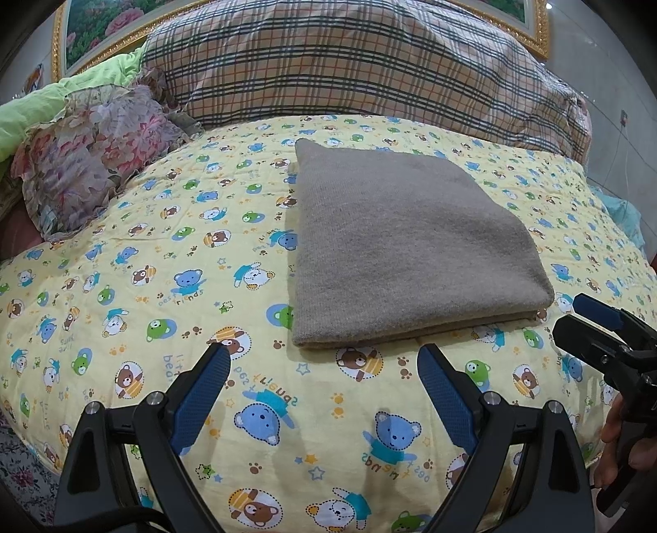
1. Along the optical axis, what's the offset from the point at (158,319) to the point at (434,190), in m? Leave out the unit.
0.039
2. Compare the point at (180,349) with the point at (419,233): which one is closer to the camera?
point at (180,349)
3. When you look at this picture and think about how far things are from the camera, which would you say is nearer, the point at (168,162) or the point at (300,286)?
point at (300,286)
